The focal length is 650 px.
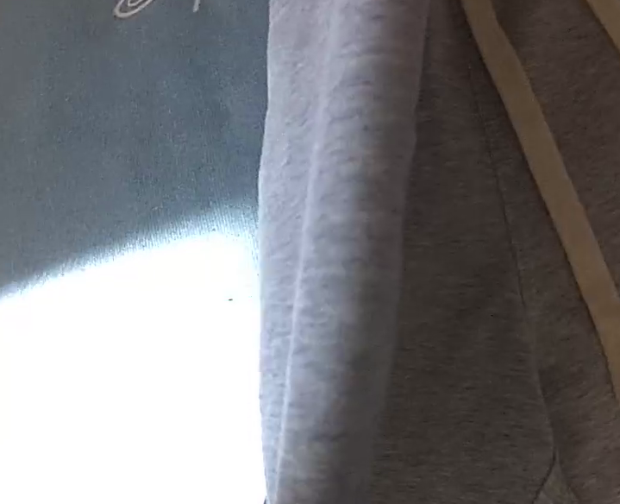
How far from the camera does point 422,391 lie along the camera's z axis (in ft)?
0.753

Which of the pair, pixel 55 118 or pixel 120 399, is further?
pixel 55 118

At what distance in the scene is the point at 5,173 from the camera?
12.77 inches

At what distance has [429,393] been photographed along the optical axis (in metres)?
0.228

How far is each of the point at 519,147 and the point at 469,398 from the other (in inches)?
3.76

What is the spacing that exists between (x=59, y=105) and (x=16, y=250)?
8.0cm

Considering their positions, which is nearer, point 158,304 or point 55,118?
point 158,304

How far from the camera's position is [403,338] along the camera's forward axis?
0.773 ft

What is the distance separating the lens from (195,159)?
282 millimetres

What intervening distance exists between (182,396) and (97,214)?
0.098 meters

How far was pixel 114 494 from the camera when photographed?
10.33 inches

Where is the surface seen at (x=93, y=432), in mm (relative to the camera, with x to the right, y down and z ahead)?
(-98, 79, 271)

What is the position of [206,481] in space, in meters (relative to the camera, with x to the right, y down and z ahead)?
(-0.043, 0.093, 0.250)

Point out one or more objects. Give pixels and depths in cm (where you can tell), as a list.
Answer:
- blue patterned sheet [6, 124]: 33.3 cm
- taut grey strip [351, 167]

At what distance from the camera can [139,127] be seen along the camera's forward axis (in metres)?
0.298

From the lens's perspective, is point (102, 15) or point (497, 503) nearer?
point (497, 503)

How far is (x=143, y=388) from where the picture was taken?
26.6 cm

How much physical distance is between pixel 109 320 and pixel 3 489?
0.109m
